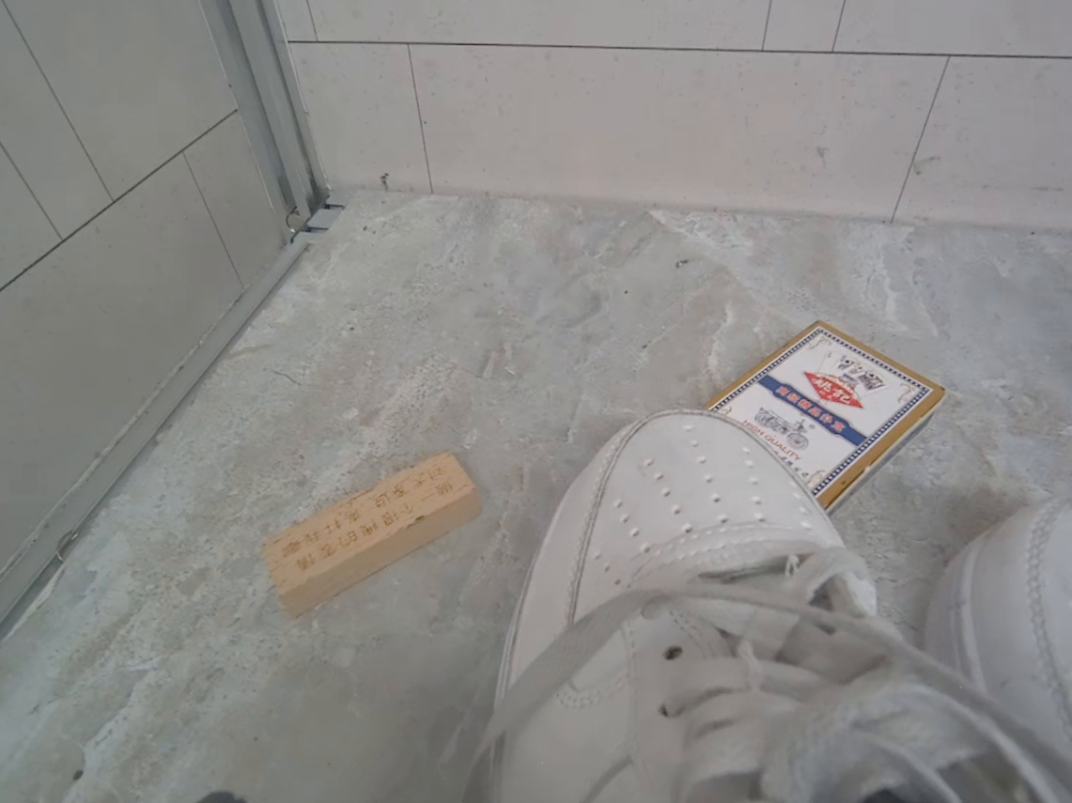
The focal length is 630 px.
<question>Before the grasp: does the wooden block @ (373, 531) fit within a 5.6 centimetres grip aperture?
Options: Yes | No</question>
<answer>Yes</answer>
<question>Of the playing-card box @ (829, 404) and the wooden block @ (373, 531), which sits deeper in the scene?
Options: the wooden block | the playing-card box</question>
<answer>the playing-card box</answer>
